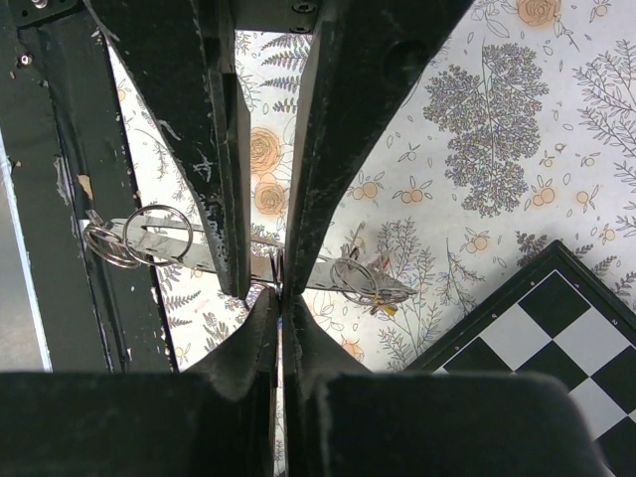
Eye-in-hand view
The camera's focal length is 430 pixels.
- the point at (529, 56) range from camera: 0.339 m
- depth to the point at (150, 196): 0.371 m
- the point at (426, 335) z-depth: 0.350 m
